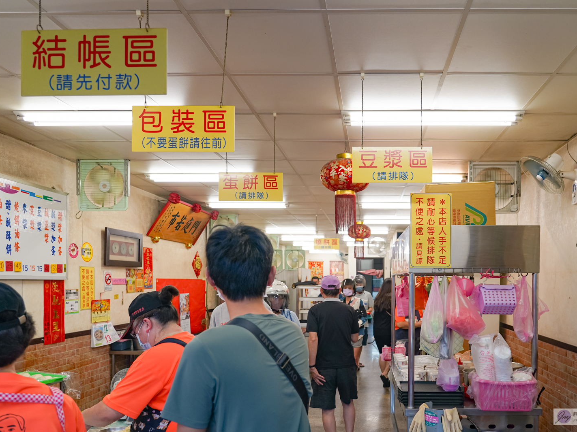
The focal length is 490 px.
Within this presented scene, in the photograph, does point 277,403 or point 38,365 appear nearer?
point 277,403

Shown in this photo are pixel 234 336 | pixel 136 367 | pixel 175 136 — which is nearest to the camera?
pixel 234 336

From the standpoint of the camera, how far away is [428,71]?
377 cm

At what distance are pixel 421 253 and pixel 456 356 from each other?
1522 mm

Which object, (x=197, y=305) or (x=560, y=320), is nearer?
(x=560, y=320)

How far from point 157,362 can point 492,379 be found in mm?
2579

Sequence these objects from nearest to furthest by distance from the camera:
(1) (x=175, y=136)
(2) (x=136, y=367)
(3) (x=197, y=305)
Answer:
1. (2) (x=136, y=367)
2. (1) (x=175, y=136)
3. (3) (x=197, y=305)

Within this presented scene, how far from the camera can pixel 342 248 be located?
26.4m

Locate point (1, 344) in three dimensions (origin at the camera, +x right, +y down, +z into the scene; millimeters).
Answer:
(-843, 378, 1452)

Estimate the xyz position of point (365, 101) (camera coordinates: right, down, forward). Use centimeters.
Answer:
(70, -104, 440)

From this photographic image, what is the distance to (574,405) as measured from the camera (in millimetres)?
4999

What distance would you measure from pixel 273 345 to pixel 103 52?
2059 millimetres

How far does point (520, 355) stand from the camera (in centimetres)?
678

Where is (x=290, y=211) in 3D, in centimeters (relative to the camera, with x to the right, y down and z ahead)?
(5, -11, 1157)

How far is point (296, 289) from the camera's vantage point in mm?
11991

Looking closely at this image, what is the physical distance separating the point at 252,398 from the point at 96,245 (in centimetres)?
621

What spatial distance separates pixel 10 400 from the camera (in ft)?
4.61

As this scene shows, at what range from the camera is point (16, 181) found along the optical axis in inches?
207

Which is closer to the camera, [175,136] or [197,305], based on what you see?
[175,136]

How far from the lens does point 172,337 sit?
2170 mm

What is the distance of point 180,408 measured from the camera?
1230mm

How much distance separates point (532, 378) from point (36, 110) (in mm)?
4815

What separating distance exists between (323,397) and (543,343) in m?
3.18
